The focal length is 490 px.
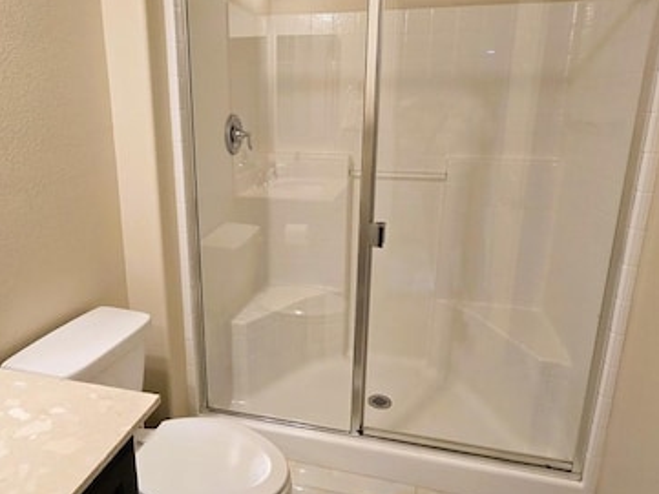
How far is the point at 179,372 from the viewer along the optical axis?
6.34ft

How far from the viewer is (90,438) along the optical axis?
791 millimetres

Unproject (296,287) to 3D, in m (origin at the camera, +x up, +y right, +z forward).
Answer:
(-0.20, -0.17, 2.42)

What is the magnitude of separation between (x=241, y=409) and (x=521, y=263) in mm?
1406

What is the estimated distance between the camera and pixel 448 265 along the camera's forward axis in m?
2.37

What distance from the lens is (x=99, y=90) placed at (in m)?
1.49

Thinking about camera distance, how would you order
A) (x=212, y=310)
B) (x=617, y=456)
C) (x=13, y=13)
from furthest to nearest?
(x=212, y=310) → (x=617, y=456) → (x=13, y=13)

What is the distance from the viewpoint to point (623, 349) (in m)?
1.64

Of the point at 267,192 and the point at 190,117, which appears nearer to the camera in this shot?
the point at 190,117

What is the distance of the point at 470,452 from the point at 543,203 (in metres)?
1.09

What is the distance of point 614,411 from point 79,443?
1.62 m

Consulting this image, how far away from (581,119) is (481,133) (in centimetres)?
40

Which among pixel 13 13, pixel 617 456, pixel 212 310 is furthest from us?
pixel 212 310

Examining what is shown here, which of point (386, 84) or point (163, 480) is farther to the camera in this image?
point (386, 84)

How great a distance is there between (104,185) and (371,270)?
1.14 meters

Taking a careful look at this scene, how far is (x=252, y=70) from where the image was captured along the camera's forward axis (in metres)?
2.21

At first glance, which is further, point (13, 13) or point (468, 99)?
point (468, 99)

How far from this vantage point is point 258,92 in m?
2.27

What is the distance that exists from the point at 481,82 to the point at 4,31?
1.82 metres

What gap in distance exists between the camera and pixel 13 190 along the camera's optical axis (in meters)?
1.21

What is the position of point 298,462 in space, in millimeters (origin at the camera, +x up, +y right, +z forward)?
(-865, -133, 1995)

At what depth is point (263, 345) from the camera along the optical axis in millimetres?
2211

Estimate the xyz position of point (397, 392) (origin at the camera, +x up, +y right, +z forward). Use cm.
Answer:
(-64, 29, 221)
